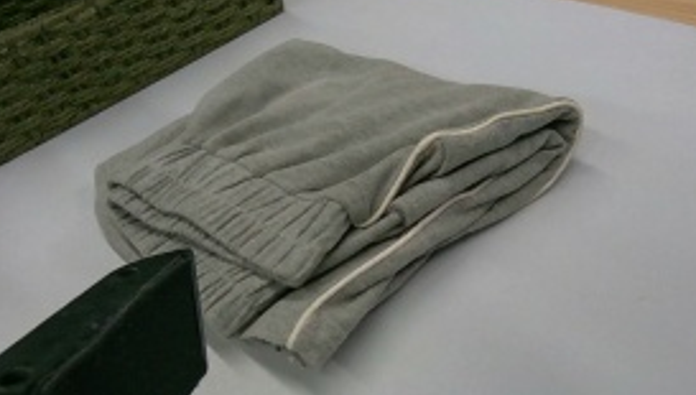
[request] What is the direct line distance between the spot at pixel x=564, y=131 and the spot at pixel x=302, y=44? Use centimeters. Just the number.
[reply] 20.9
[request] Tell me how far into the scene the spot at pixel x=421, y=194 sits, measured from the camera. Use centimeters. Just the number.
[reply] 24.9
[request] The spot at pixel x=100, y=177 and the spot at pixel x=518, y=108: distance? Use centimeters. Just the number.
[reply] 25.3
[request] quick q: the spot at pixel x=518, y=108 farther from cam than the spot at pixel x=302, y=44?
[reply] No.
[request] Is the spot at pixel x=564, y=131 less than 50 centimetres out from the lens?
[reply] Yes.
[request] Guess how far the spot at pixel x=100, y=177 is from the lens. Use centimeters. Just the number.
[reply] 36.0
[request] Using depth, how far is the spot at pixel x=421, y=194 from the spot at pixel x=110, y=138? Use centimeters. Just the number.
[reply] 26.8
